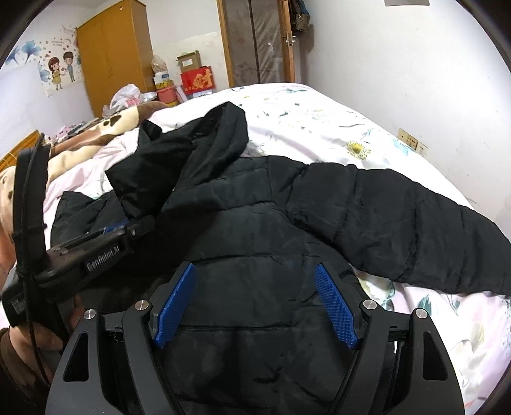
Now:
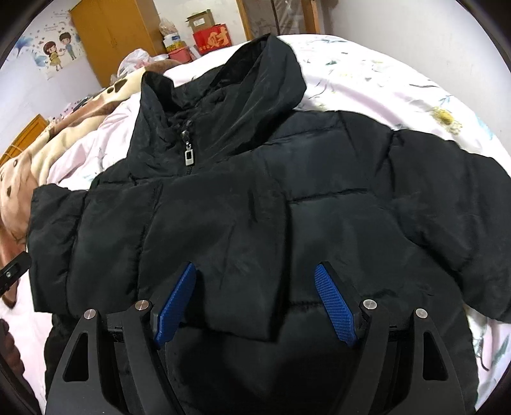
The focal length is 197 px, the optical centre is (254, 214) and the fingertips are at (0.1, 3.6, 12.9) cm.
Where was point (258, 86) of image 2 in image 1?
[216, 141]
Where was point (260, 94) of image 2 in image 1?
[217, 147]
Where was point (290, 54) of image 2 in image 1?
[241, 116]
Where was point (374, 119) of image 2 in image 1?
[291, 159]
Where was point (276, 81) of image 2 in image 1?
[228, 137]
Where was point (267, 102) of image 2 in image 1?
[220, 152]
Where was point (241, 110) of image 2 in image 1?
[205, 157]
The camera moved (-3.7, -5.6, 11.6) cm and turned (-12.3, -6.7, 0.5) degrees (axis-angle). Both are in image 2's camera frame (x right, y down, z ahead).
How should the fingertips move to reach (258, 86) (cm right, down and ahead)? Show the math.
Same point in image 1: (216, 141)
Lens distortion: too large to triangulate
Estimated depth ≈ 19.1 cm
Right of the camera ≈ 0.5 cm
Down from the camera ≈ -14.6 cm
From the fingertips = (right, down, depth) − fingertips = (0.5, -14.6, 19.1) − (0.1, 3.6, 12.9) = (0.4, -18.2, 6.2) cm
If I closed now, would that point be between the fingertips? no
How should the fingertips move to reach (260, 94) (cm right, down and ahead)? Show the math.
Same point in image 1: (217, 147)
Lens distortion: too large to triangulate
Estimated depth ≈ 19.0 cm
Right of the camera ≈ 0.7 cm
Down from the camera ≈ -13.3 cm
From the fingertips = (right, down, depth) − fingertips = (0.7, -13.3, 19.0) − (0.1, 3.6, 12.9) = (0.6, -16.9, 6.1) cm
If I closed now, would that point be between the fingertips? no
